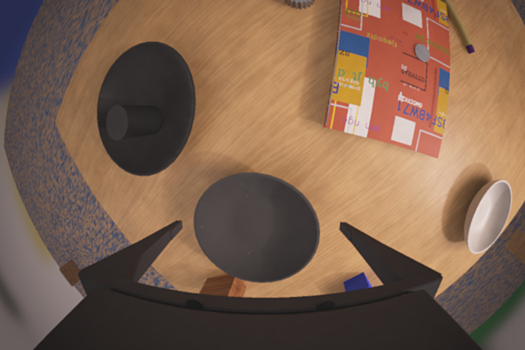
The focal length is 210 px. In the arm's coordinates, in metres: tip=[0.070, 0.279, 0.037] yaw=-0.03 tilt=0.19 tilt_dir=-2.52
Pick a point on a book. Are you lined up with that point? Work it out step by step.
Book: at (391, 73)
Where the gripper would land: (275, 180)
Gap right in the picture ≈ 0.129 m
Gap up in the picture ≈ 0.126 m
Picture right, in the arm's axes = (cos(yaw), sin(yaw)) = (cos(-0.03), sin(-0.03)) = (1.000, -0.030)
Picture up, in the arm's axes = (-sin(yaw), cos(yaw)) = (0.030, 1.000)
Move = gap right × picture right + gap up × picture up = 0.129 × (1.000, -0.030) + 0.126 × (0.030, 1.000) = (0.133, 0.122) m
New position = tip + move = (0.070, 0.279) + (0.133, 0.122) = (0.203, 0.401) m
Length of the move = √(0.133² + 0.122²) = 0.180 m
Lined up (within 0.02 m)? 0.180 ≥ 0.02, so no
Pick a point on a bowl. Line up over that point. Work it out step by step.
Bowl: at (257, 227)
Where the gripper would land: (275, 180)
Gap right in the picture ≈ -0.025 m
Gap up in the picture ≈ -0.075 m
Picture right, in the arm's axes = (cos(yaw), sin(yaw)) = (cos(-0.03), sin(-0.03)) = (1.000, -0.030)
Picture up, in the arm's axes = (-sin(yaw), cos(yaw)) = (0.030, 1.000)
Move = gap right × picture right + gap up × picture up = -0.025 × (1.000, -0.030) + (-0.075) × (0.030, 1.000) = (-0.027, -0.074) m
New position = tip + move = (0.070, 0.279) + (-0.027, -0.074) = (0.043, 0.205) m
Length of the move = √((-0.027)² + (-0.074)²) = 0.079 m
Lined up before the move (within 0.02 m)? 0.079 ≥ 0.02, so no
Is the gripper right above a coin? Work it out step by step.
Coin: at (421, 52)
Where the gripper would land: (275, 180)
Gap right in the picture ≈ 0.174 m
Gap up in the picture ≈ 0.161 m
Picture right, in the arm's axes = (cos(yaw), sin(yaw)) = (cos(-0.03), sin(-0.03)) = (1.000, -0.030)
Picture up, in the arm's axes = (-sin(yaw), cos(yaw)) = (0.030, 1.000)
Move = gap right × picture right + gap up × picture up = 0.174 × (1.000, -0.030) + 0.161 × (0.030, 1.000) = (0.179, 0.156) m
New position = tip + move = (0.070, 0.279) + (0.179, 0.156) = (0.249, 0.435) m
Length of the move = √(0.179² + 0.156²) = 0.237 m
Lined up (within 0.02 m)? 0.237 ≥ 0.02, so no
